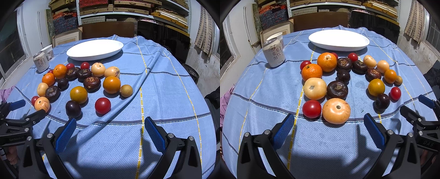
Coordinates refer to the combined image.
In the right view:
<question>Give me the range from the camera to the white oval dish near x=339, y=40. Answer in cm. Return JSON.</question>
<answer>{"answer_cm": 33.4}</answer>
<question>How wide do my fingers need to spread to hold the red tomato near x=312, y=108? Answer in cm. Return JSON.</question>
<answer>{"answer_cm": 3.1}</answer>
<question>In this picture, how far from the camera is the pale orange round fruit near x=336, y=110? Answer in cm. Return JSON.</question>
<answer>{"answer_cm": 11.8}</answer>
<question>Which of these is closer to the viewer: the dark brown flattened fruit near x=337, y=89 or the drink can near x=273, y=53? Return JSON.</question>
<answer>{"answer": "dark brown flattened fruit"}</answer>
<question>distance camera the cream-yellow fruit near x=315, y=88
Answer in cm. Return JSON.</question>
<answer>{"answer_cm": 14.2}</answer>
